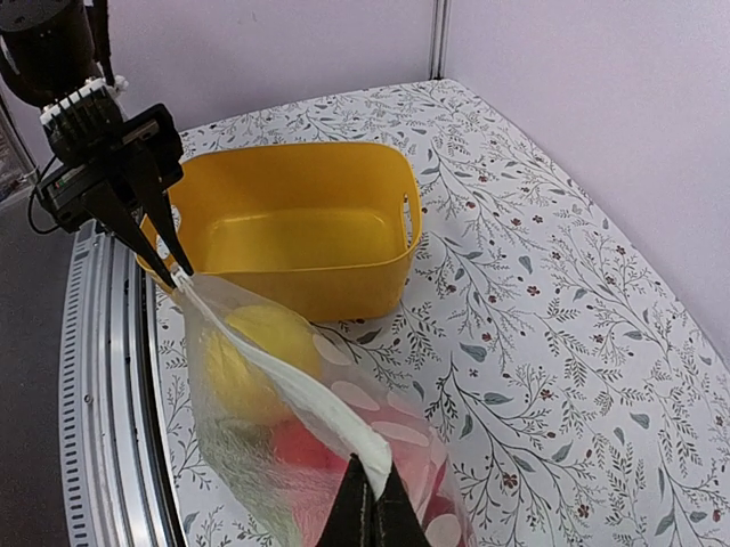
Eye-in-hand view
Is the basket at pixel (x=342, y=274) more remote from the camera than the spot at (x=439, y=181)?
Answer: No
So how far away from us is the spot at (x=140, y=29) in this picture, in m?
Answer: 0.568 m
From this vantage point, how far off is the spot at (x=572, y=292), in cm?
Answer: 46.8 cm
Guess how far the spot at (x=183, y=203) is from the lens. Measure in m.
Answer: 0.471 m
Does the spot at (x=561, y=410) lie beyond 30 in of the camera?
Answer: No
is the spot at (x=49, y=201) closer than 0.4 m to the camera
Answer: Yes
